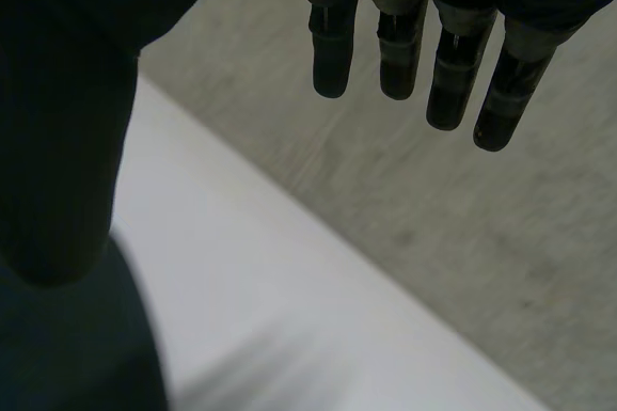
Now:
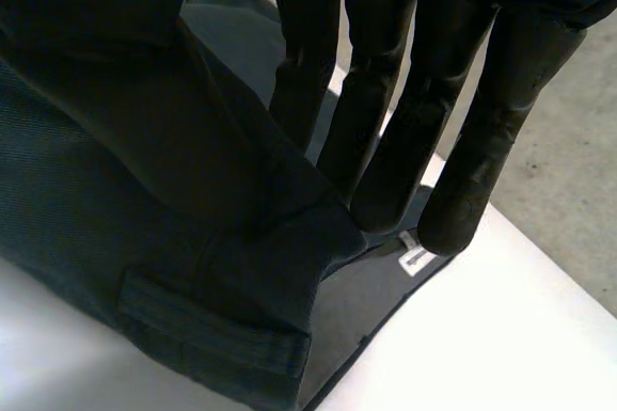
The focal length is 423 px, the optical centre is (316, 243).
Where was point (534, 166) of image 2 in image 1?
[408, 233]
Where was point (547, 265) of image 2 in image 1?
[426, 322]
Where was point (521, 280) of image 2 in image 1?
[393, 346]
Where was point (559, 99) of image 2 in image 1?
[420, 177]
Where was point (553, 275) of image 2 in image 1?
[431, 332]
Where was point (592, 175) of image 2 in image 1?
[455, 240]
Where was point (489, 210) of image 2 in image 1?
[374, 276]
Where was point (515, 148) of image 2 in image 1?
[391, 219]
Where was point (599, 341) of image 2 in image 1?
[466, 391]
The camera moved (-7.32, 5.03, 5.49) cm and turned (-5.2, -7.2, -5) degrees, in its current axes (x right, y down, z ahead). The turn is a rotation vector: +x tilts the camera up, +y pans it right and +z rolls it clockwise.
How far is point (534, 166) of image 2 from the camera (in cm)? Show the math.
Same point in image 1: (408, 233)
Lens distortion: small
Corrected for the turn = (408, 233) rotated by (5.2, 7.2, 5) degrees = (468, 204)
Parallax in x = 468 - 534 = -66 px
Pixels from centre = 468 - 316 = 152 px
Depth = (focal length * move right - pixels from centre * move ahead) / parallax = (423 * (-7.32) - 152 * 5.49) / (-66) = (-3096.36 - 834.48) / (-66) = -3930.84 / (-66) = 59.6 cm
